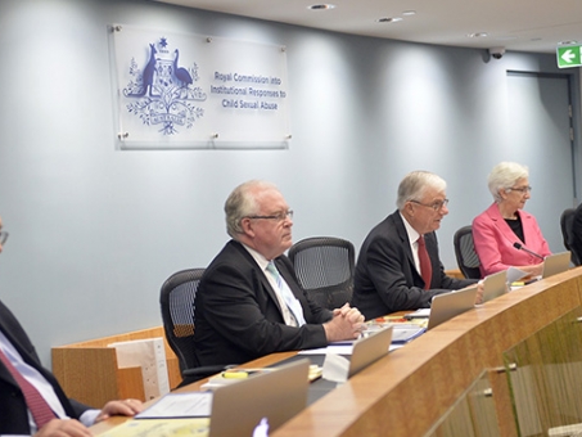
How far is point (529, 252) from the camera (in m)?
5.857
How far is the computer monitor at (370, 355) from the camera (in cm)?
223.4
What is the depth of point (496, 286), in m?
3.627
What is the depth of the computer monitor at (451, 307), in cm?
306.4
